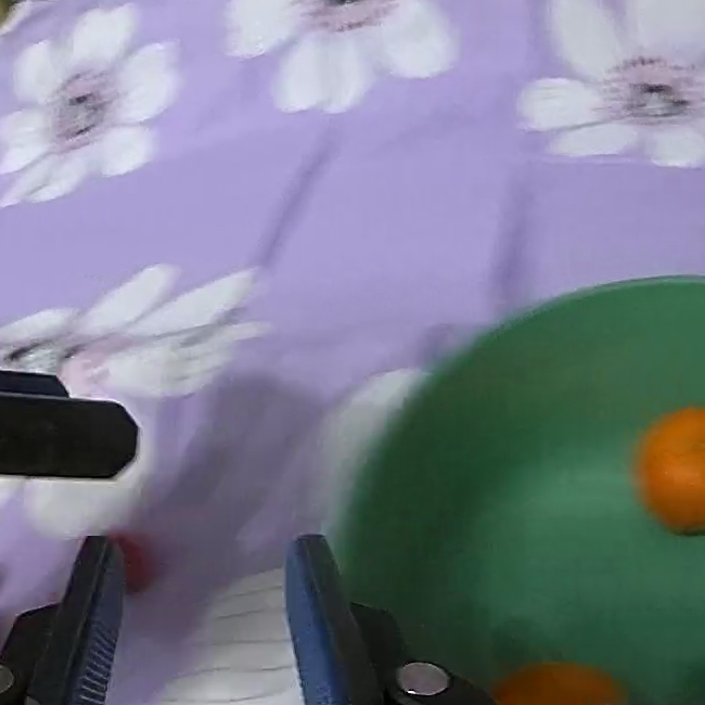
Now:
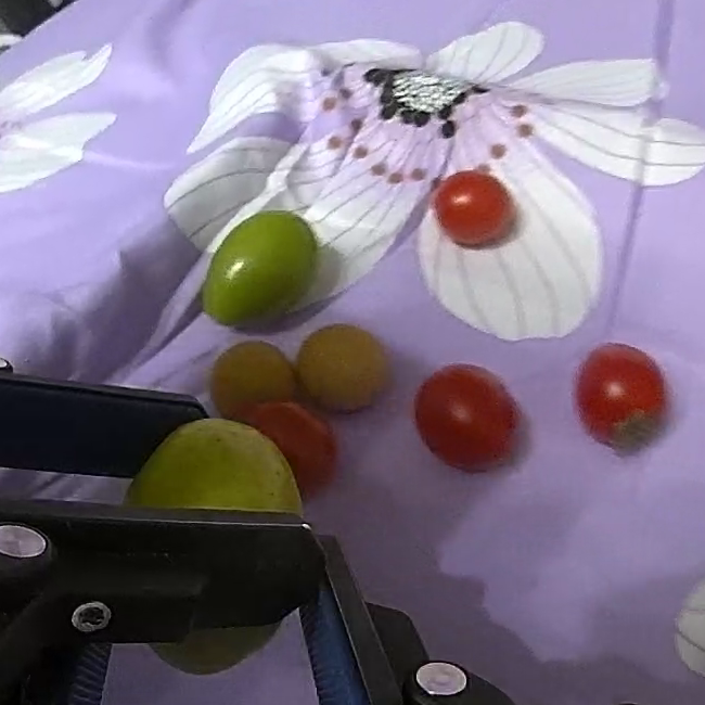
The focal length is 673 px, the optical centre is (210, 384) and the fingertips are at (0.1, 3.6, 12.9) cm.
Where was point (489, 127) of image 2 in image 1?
[75, 382]
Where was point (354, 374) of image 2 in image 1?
out of view
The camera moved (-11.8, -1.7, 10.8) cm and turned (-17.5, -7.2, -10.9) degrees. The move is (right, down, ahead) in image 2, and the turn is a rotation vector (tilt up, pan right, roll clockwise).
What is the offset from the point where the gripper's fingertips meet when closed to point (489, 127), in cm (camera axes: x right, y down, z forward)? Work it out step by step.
In image 1: (75, 382)
Lens distortion: too large to triangulate
Depth by eye ≈ 21.6 cm
Right of the camera ≈ 10.1 cm
Down from the camera ≈ -9.3 cm
Offset = (right, down, depth) − fingertips = (10.1, -9.3, 21.6) − (0.1, 3.6, 12.9) = (10.0, -12.9, 8.7) cm
Between the fingers? no
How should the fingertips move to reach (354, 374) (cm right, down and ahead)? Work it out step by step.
In image 1: out of view, so can't triangulate
Depth by eye ≈ 17.9 cm
Right of the camera = (x − centre x) × depth / focal length = (354 − 210) × 17.9 / 673 = 3.8 cm
Down from the camera = (y − centre y) × depth / focal length = (374 − 384) × 17.9 / 673 = -0.3 cm
Offset = (right, down, depth) − fingertips = (3.8, -0.3, 17.9) − (0.1, 3.6, 12.9) = (3.7, -3.9, 5.0) cm
Between the fingers? no
